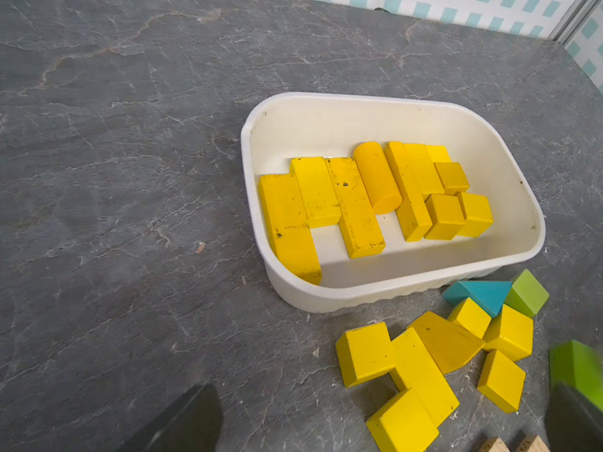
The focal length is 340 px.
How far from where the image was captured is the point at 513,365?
24.8cm

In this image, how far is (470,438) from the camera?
23.3cm

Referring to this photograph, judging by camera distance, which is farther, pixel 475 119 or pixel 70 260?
pixel 475 119

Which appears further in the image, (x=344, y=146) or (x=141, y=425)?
(x=344, y=146)

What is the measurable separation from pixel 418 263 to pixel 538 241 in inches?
3.97

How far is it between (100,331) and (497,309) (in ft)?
0.901

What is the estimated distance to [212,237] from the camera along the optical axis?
0.927 feet

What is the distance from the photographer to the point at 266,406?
9.07 inches

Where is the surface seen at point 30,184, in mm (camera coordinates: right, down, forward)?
(-179, -28, 283)

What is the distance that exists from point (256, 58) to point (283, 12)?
10.2 cm

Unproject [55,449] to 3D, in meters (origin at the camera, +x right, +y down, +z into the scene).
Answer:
(-0.121, 0.106, 0.213)

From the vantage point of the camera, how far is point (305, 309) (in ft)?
0.813

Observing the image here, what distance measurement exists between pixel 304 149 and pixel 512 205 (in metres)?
0.203

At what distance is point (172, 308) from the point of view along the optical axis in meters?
0.254

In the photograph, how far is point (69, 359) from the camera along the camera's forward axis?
233 millimetres

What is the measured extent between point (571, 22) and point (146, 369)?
88.5 cm

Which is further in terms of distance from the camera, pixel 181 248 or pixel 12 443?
pixel 181 248

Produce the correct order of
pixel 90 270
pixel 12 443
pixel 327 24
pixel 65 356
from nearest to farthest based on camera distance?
1. pixel 12 443
2. pixel 65 356
3. pixel 90 270
4. pixel 327 24

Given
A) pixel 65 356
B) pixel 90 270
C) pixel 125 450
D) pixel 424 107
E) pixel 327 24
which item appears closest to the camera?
pixel 125 450

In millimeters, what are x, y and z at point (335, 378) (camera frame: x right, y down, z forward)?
(26, 99, 243)

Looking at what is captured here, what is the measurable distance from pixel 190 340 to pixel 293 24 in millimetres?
366

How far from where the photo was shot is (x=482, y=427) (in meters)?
0.237

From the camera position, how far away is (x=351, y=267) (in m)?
0.282
